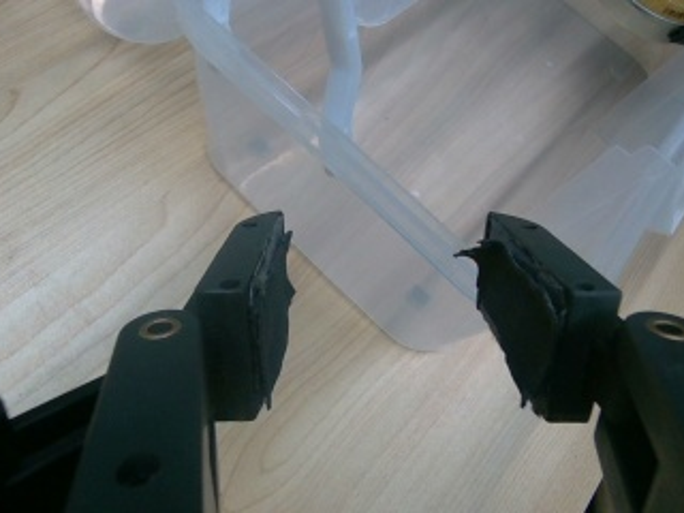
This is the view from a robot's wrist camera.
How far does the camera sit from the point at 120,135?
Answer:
around 24.7 cm
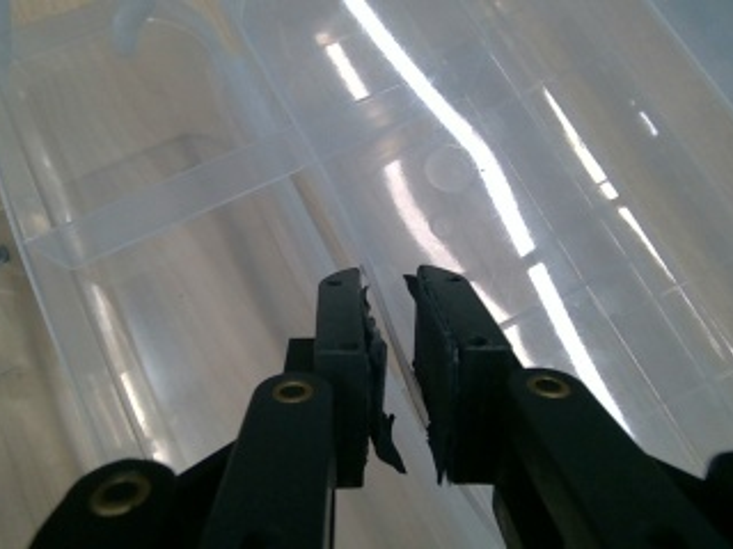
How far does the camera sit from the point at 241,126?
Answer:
around 31.4 cm
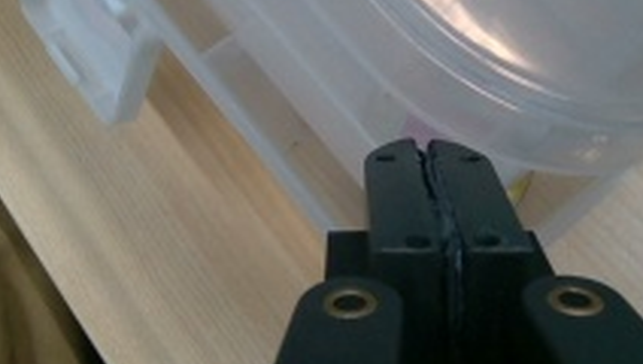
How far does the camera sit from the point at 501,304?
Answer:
around 7.8 cm
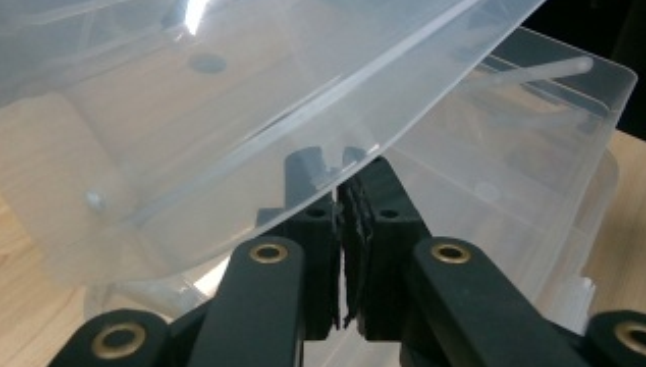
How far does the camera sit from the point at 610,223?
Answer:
around 42.6 cm
